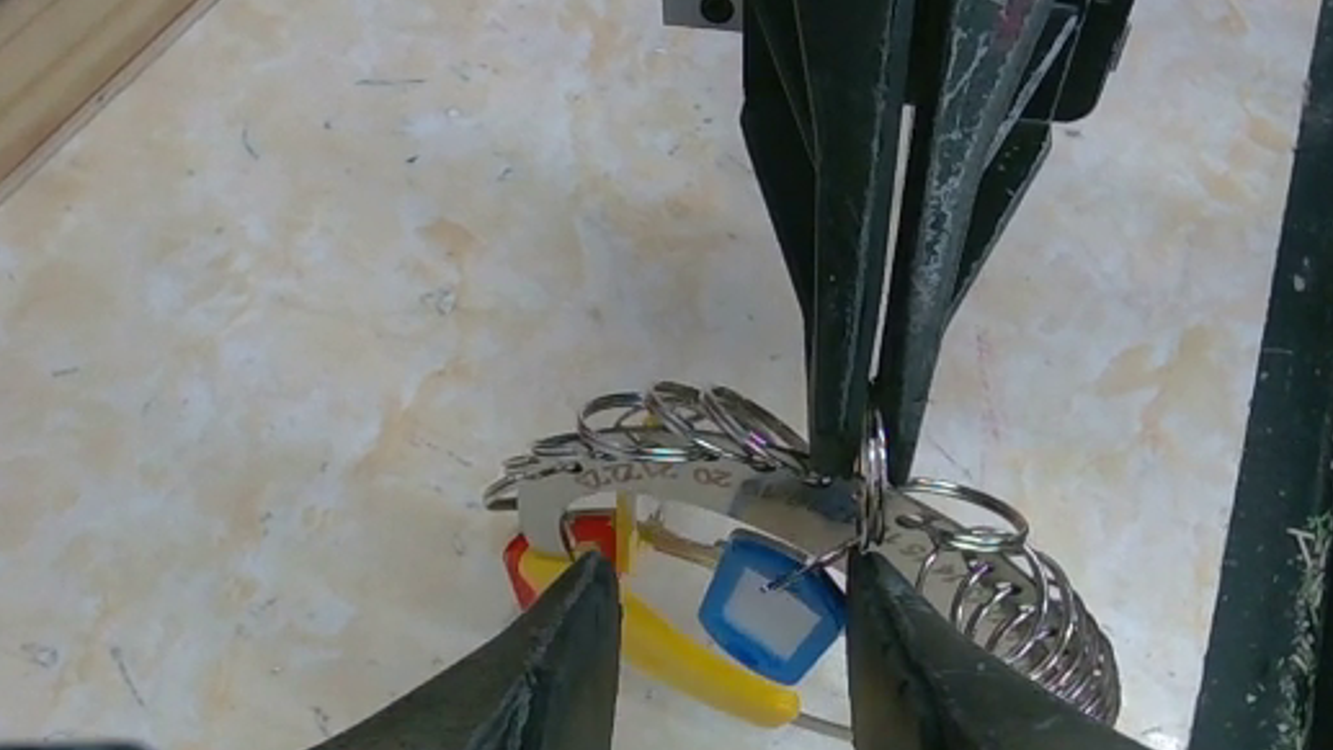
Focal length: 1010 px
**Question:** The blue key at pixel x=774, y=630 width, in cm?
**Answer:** approximately 2.0cm

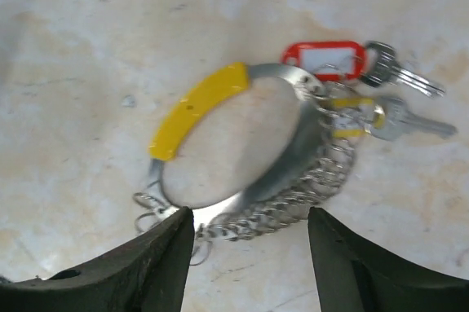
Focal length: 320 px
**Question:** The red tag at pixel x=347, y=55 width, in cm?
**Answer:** approximately 2.2cm

